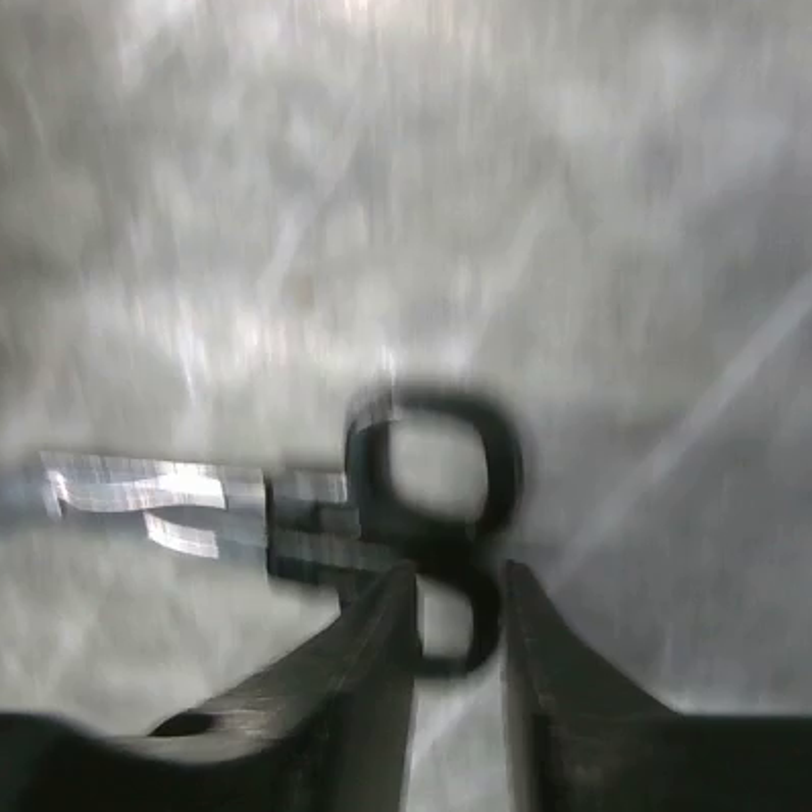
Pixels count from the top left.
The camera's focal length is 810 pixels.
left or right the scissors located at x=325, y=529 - Left
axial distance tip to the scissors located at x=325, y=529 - 0.012 metres
